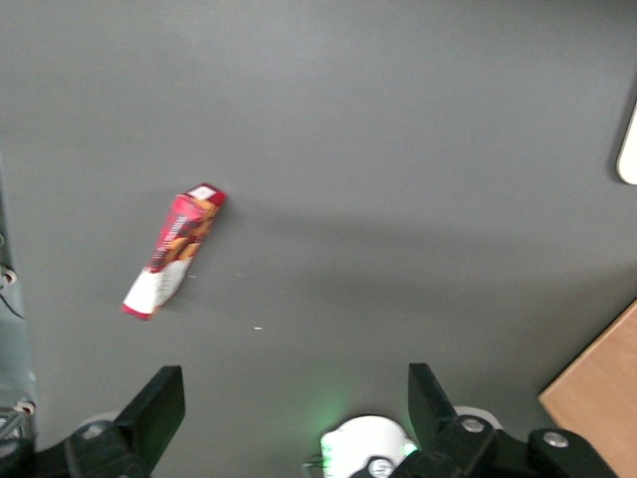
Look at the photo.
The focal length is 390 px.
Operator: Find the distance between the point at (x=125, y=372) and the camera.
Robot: ~74.2cm.
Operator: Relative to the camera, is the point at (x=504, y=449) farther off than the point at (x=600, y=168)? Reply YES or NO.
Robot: NO.
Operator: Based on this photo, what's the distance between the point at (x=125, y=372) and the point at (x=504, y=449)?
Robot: ~79.4cm.
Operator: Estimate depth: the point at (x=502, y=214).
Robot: ~62.1cm.
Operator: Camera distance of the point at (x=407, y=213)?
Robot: ~62.4cm.
